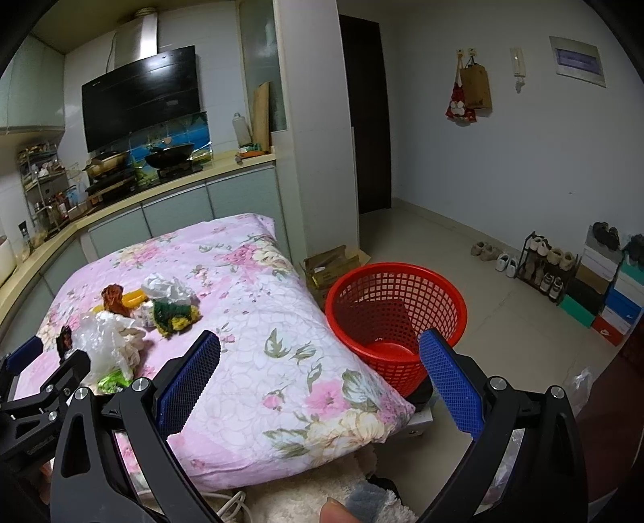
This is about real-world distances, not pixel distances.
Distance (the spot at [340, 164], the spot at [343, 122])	0.210m
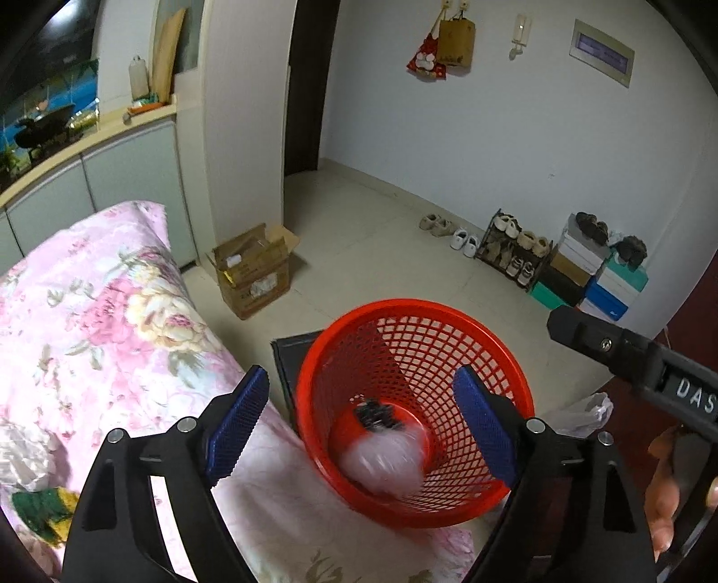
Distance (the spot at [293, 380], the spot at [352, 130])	2.053m
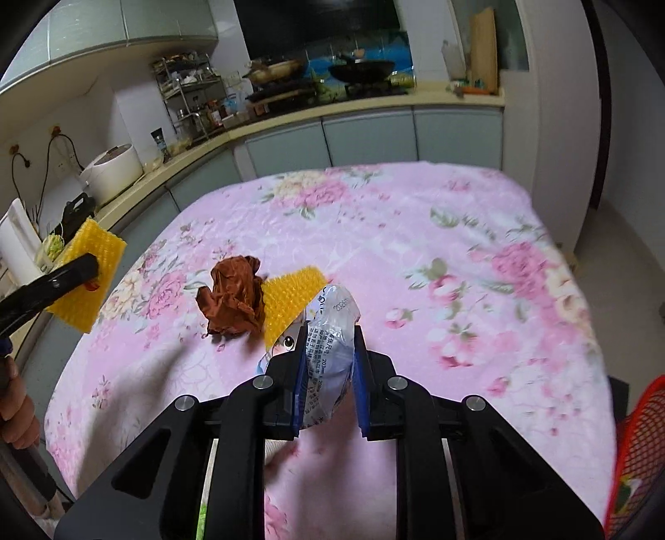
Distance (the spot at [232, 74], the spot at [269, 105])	0.484m
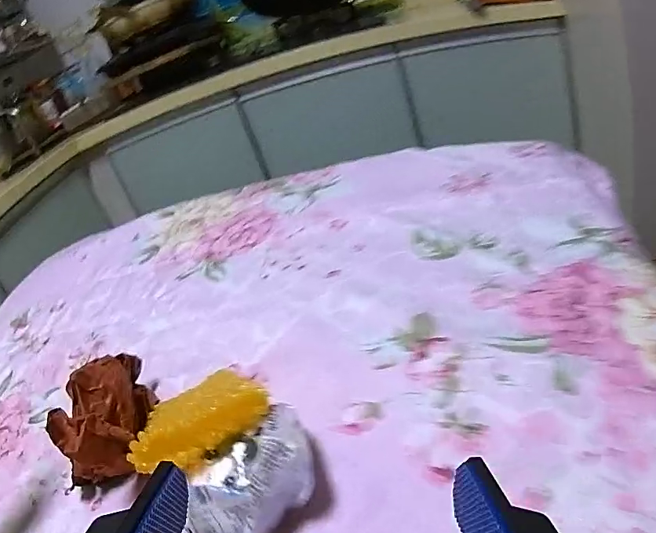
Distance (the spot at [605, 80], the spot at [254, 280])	0.835m
